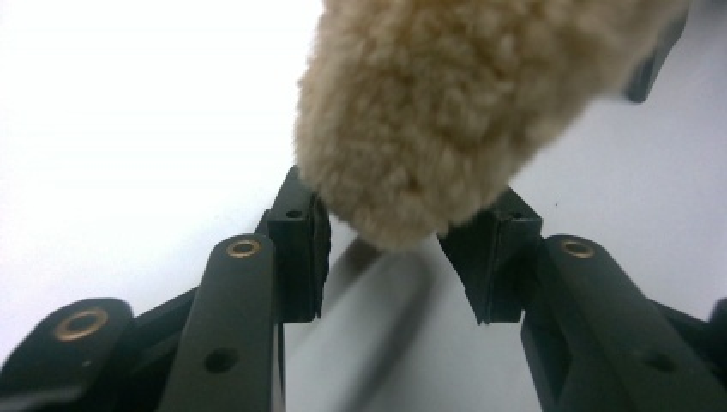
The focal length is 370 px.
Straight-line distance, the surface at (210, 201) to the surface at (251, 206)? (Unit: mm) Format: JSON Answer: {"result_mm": 14}
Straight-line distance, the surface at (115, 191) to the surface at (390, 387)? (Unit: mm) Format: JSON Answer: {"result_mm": 110}
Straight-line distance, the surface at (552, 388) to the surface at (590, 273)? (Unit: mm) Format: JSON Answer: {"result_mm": 21}
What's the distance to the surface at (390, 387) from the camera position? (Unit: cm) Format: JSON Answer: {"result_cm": 10.1}
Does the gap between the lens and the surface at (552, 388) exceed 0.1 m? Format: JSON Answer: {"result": false}
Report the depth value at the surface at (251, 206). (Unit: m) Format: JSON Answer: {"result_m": 0.119}
